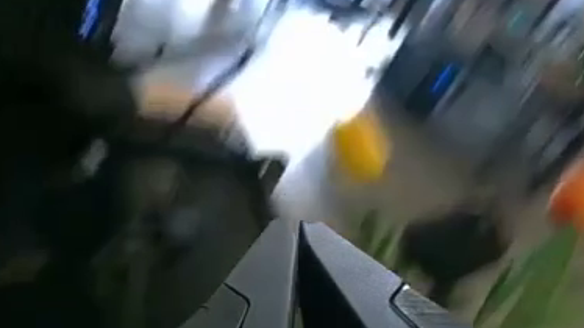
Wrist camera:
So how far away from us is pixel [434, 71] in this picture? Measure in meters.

Approximately 3.824 m.

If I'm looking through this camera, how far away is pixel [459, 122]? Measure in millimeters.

Approximately 3805 mm.

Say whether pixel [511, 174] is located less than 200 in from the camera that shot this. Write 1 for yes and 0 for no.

1

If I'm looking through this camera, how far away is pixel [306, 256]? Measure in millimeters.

Approximately 91 mm.

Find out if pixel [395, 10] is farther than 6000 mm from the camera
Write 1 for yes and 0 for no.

0

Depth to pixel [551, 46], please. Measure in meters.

Approximately 3.820 m.

